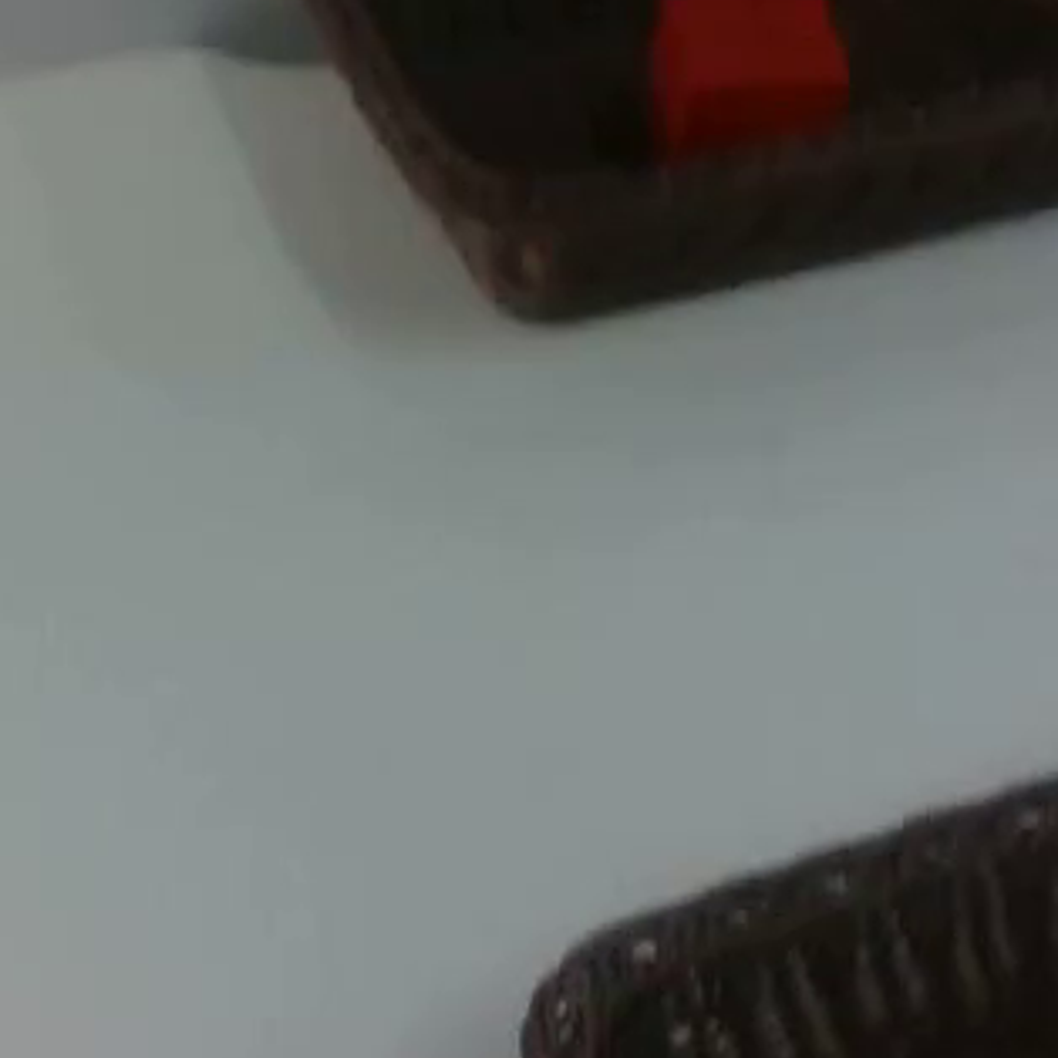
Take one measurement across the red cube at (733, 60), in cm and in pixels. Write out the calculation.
True size ≈ 5.5 cm
Edges: (655, 69), (842, 50)
Apparent size = √((842 - 655)² + (69 - 50)²) = 188 px
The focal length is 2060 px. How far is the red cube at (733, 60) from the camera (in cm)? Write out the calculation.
Depth = focal length · true size / apparent size = 2060 · 5.5 / 188 = 60.3 cm
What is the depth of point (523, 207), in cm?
57.7
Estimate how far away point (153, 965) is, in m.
0.501
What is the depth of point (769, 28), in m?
0.629
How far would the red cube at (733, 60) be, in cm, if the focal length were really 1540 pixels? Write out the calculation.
Depth = focal length · true size / apparent size = 1540 · 5.5 / 188 = 45.1 cm
